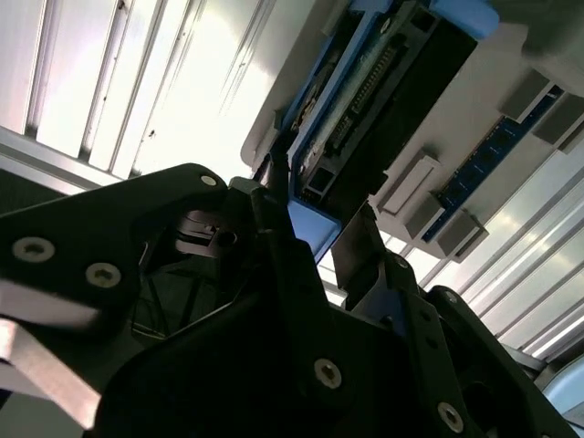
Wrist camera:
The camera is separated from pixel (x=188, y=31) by 23.3cm.
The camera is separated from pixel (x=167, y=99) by 25.6cm.
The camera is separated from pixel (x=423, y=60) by 10.1cm.
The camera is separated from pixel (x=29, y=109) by 25.8cm.
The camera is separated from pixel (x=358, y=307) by 11.8cm.
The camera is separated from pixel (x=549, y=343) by 38.9cm.
